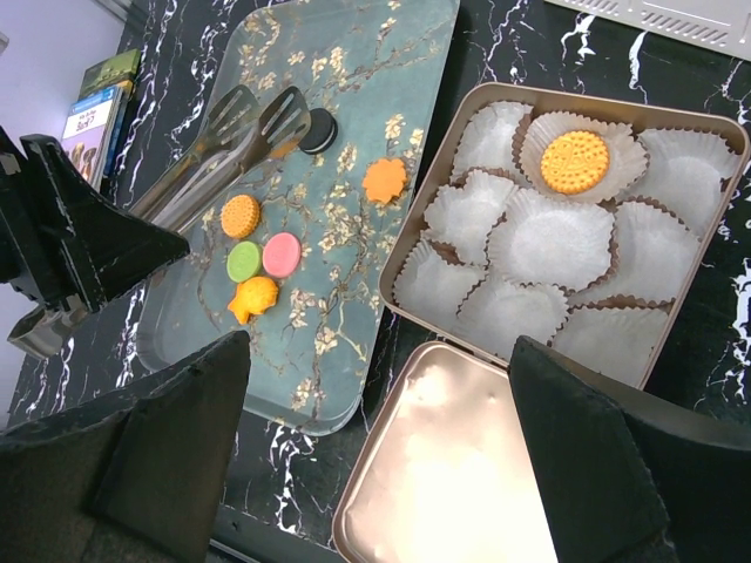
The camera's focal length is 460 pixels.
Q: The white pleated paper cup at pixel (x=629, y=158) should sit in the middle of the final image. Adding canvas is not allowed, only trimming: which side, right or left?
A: left
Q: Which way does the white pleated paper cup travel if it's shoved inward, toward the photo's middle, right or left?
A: left
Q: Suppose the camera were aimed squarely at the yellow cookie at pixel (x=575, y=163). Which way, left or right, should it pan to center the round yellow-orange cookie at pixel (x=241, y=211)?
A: left
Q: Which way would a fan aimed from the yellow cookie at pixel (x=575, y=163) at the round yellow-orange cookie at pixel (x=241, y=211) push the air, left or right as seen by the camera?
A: left
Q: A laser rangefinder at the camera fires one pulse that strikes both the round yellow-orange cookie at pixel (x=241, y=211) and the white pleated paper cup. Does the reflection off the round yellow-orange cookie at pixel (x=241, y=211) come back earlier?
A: no
